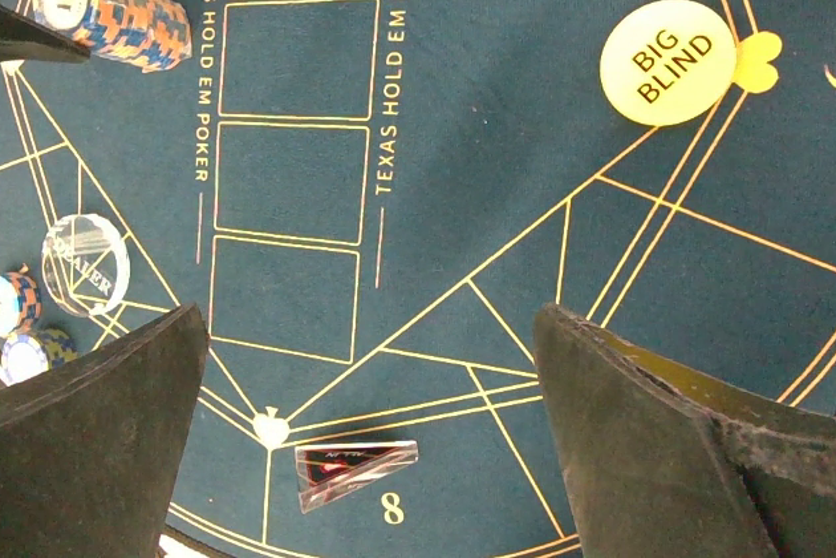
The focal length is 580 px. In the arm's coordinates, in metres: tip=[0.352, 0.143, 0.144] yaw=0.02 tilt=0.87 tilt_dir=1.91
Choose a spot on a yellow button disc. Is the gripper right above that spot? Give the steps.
Yellow button disc: at (668, 60)
Going straight down, the gripper lands at: (470, 265)
Gap right in the picture ≈ 0.083 m
Gap up in the picture ≈ 0.087 m
Picture right, in the arm's axes = (cos(yaw), sin(yaw)) = (cos(0.02), sin(0.02)) = (1.000, 0.020)
Picture up, in the arm's axes = (-sin(yaw), cos(yaw)) = (-0.020, 1.000)
Move = gap right × picture right + gap up × picture up = 0.083 × (1.000, 0.020) + 0.087 × (-0.020, 1.000) = (0.081, 0.089) m
Goal = tip + move = (0.352, 0.143) + (0.081, 0.089) = (0.433, 0.232) m
Length of the move = √(0.081² + 0.089²) = 0.120 m
Lined up (within 0.02 m)? 0.120 ≥ 0.02, so no
